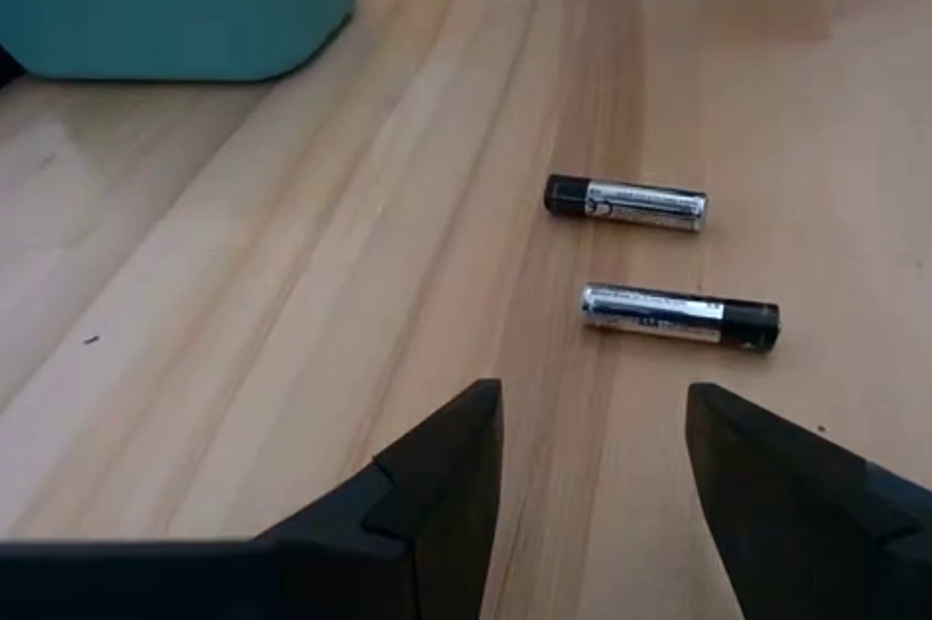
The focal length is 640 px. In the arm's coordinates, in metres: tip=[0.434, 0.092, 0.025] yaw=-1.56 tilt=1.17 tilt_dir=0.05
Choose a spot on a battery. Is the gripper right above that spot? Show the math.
Battery: pixel (730, 321)
Spot straight below the gripper: (597, 478)
Offset right in the image ≈ 0.031 m
Offset up in the image ≈ 0.031 m
Image right, in the arm's axes = (cos(yaw), sin(yaw)) = (cos(-1.56), sin(-1.56)) = (0.011, -1.000)
Image up, in the arm's axes = (-sin(yaw), cos(yaw)) = (1.000, 0.011)
Move = offset right · image right + offset up · image up = 0.031 · (0.011, -1.000) + 0.031 · (1.000, 0.011) = (0.031, -0.031) m
New position = tip + move = (0.434, 0.092) + (0.031, -0.031) = (0.465, 0.061) m
Length of the move = √(0.031² + (-0.031)²) = 0.044 m
Lined up (within 0.02 m)? 0.044 ≥ 0.02, so no
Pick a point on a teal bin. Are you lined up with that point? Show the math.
Teal bin: pixel (103, 6)
Spot straight below the gripper: (597, 478)
Offset right in the image ≈ -0.166 m
Offset up in the image ≈ 0.172 m
Image right, in the arm's axes = (cos(yaw), sin(yaw)) = (cos(-1.56), sin(-1.56)) = (0.011, -1.000)
Image up, in the arm's axes = (-sin(yaw), cos(yaw)) = (1.000, 0.011)
Move = offset right · image right + offset up · image up = -0.166 · (0.011, -1.000) + 0.172 · (1.000, 0.011) = (0.170, 0.168) m
New position = tip + move = (0.434, 0.092) + (0.170, 0.168) = (0.604, 0.260) m
Length of the move = √(0.170² + 0.168²) = 0.239 m
Lined up (within 0.02 m)? 0.239 ≥ 0.02, so no
